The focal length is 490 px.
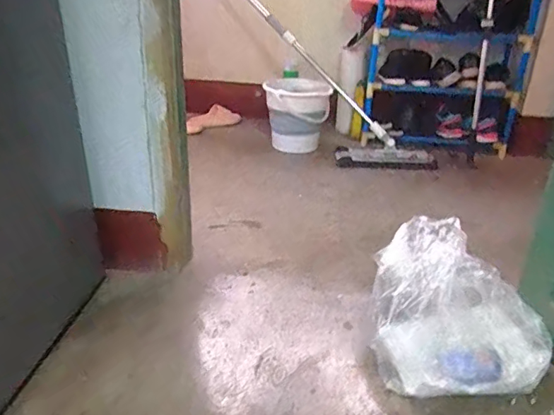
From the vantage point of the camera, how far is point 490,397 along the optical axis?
2.658 feet

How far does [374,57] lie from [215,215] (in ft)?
2.683

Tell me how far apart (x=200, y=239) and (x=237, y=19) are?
3.468 ft

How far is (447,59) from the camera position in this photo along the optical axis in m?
1.607

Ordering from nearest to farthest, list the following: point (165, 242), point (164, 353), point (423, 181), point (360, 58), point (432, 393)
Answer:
point (432, 393) < point (164, 353) < point (165, 242) < point (423, 181) < point (360, 58)

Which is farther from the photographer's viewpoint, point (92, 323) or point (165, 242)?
point (165, 242)

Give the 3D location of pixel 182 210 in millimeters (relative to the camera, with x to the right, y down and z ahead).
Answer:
(-204, 7, 1062)

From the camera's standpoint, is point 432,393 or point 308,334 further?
point 308,334

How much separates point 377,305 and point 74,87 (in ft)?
2.369

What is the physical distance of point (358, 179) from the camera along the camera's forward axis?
156.8cm

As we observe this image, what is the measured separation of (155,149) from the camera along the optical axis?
1.003m

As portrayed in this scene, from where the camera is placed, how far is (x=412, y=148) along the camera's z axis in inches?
65.27

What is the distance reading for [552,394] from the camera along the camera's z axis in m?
0.807

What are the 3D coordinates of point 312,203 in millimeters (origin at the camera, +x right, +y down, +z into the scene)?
(105, -11, 1436)

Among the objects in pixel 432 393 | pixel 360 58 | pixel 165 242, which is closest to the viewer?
pixel 432 393

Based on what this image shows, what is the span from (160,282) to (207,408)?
338 millimetres

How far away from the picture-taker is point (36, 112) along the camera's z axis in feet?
3.053

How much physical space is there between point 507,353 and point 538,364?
52mm

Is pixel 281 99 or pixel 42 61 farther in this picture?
pixel 281 99

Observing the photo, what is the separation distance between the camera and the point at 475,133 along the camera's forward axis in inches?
64.61

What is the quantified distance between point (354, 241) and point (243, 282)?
12.48 inches

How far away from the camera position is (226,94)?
206.6cm

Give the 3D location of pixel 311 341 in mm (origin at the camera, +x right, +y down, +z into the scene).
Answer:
(66, 257, 939)
